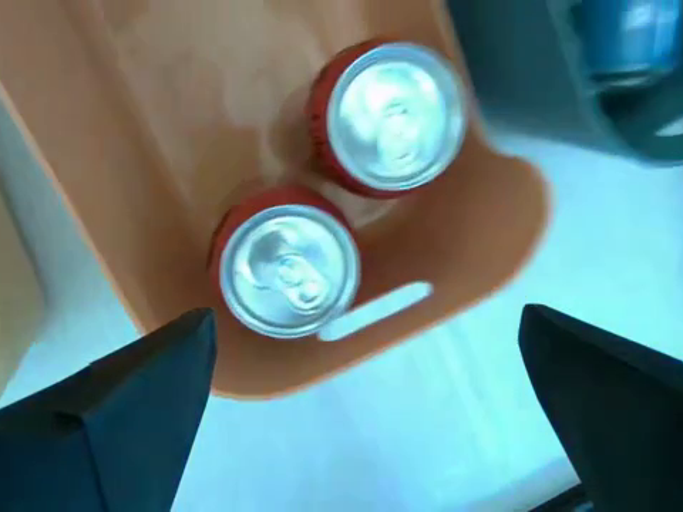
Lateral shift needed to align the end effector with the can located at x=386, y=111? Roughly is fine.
right 1 centimeter
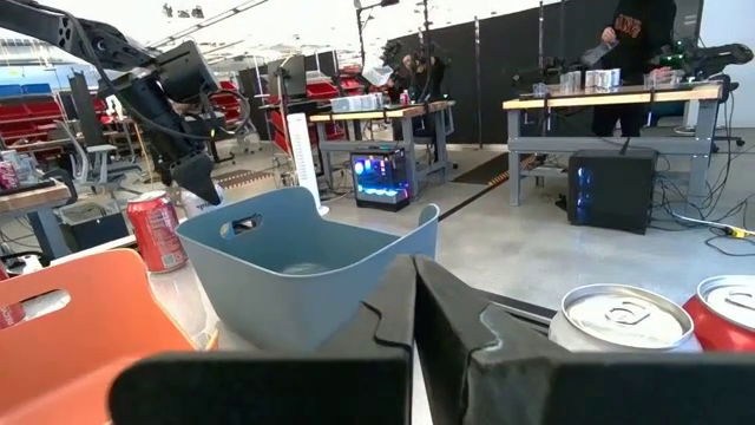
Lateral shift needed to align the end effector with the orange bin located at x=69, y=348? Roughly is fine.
left 31 centimeters
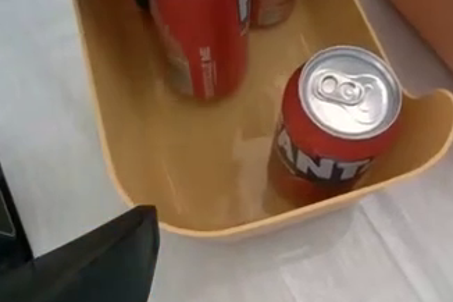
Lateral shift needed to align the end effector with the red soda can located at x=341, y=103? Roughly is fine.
right 2 centimeters
